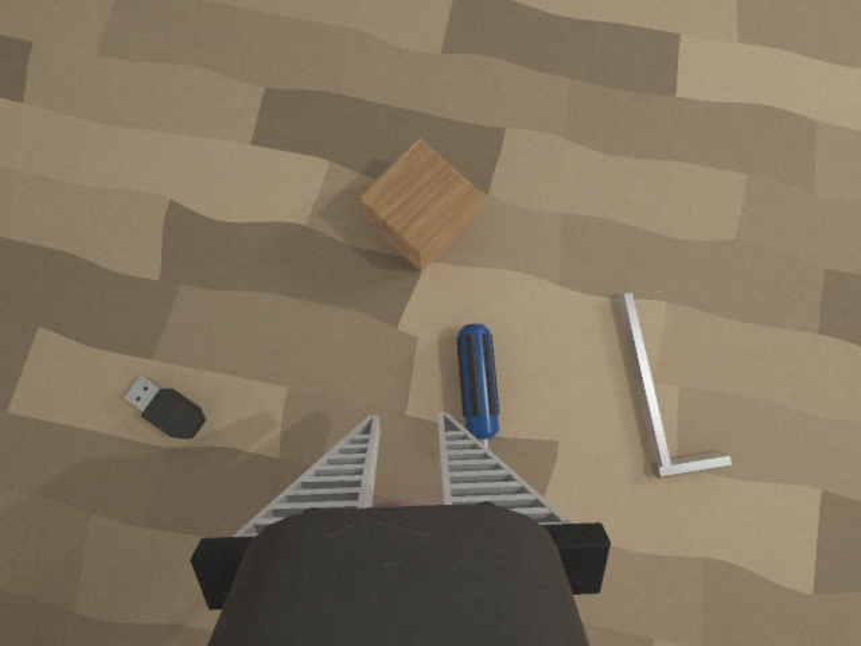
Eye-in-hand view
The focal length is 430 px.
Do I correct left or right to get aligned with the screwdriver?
For the screwdriver, it's right.
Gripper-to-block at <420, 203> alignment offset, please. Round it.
Go 0 inches to the right and 2 inches up.
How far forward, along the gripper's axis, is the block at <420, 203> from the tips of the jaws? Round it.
Approx. 3 inches.
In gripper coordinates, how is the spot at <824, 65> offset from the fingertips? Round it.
I'd say 8 inches to the right, 5 inches up and 5 inches forward.
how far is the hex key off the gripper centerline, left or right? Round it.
Should be 4 inches to the right.
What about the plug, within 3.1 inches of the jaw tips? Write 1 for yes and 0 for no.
0
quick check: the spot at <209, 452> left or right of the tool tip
The answer is left.
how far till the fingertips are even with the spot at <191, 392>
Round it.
About 2 inches, forward only.
